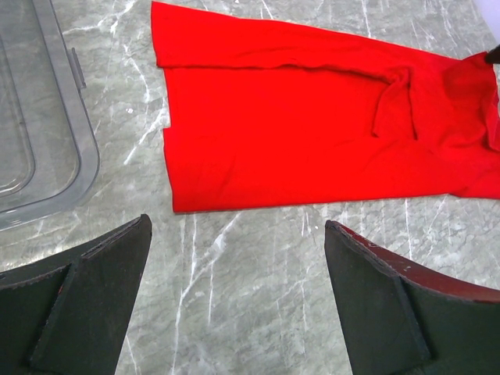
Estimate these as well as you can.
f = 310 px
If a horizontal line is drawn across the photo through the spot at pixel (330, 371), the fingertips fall above it.
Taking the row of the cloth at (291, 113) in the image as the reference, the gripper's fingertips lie below it.
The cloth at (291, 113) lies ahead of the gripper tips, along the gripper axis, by 25.7 cm.
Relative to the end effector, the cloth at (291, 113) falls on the right.
